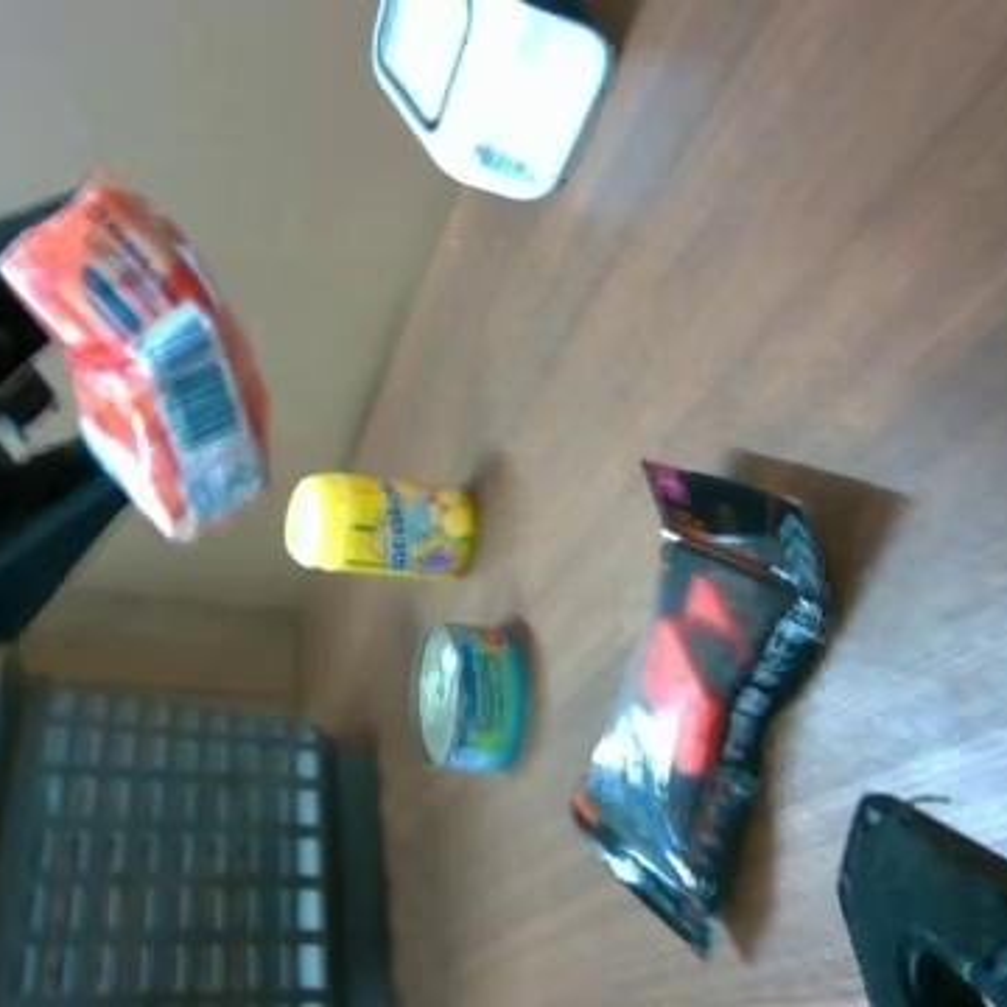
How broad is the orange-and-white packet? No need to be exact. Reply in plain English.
The estimated width of the orange-and-white packet is 33 millimetres.
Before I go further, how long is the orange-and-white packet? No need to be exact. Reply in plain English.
Lengthwise, the orange-and-white packet comes in at around 65 millimetres.
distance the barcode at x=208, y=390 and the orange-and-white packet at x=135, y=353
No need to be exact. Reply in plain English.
From the barcode to the orange-and-white packet it is 16 millimetres.
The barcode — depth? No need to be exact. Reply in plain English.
The distance from the camera to the barcode is 176 millimetres.
